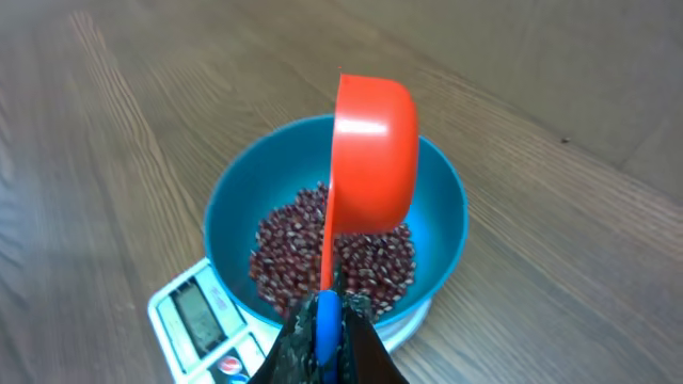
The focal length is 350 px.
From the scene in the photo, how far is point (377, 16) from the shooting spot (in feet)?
1.83

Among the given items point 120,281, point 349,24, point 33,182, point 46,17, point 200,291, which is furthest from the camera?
point 46,17

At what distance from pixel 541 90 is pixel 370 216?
0.36 meters

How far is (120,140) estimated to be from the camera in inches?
17.50

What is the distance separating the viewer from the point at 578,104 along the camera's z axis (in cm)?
35.4

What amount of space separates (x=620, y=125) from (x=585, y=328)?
0.20 metres

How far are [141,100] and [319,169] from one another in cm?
34.8

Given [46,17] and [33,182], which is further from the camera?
[46,17]

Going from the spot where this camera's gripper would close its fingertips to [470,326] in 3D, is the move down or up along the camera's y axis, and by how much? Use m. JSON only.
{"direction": "down", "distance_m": 0.072}

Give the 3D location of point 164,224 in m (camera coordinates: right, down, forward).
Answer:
(-0.179, 0.035, 0.355)

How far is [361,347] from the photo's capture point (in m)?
0.07

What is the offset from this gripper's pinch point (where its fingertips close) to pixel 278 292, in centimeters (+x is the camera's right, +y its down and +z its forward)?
(-4.1, 3.5, 14.0)

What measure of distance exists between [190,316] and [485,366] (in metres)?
0.23

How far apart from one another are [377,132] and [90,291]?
33.7cm

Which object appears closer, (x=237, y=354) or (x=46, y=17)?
(x=237, y=354)

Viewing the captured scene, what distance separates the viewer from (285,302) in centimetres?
23.0

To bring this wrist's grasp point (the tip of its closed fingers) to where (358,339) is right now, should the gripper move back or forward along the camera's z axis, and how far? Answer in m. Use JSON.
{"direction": "back", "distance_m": 0.026}

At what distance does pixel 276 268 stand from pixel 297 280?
1.9 centimetres

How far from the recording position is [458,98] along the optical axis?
44.3 cm

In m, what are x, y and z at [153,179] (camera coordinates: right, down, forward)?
(-0.213, -0.012, 0.396)

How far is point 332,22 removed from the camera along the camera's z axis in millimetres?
595

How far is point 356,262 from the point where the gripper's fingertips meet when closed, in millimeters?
157

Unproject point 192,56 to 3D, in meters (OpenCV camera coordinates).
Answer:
(-0.239, -0.220, 0.564)

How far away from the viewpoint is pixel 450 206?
23.0cm

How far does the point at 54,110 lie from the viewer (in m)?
0.50

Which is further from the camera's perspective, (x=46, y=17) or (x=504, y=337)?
(x=46, y=17)

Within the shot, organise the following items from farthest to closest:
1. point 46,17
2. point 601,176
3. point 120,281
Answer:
point 46,17
point 601,176
point 120,281
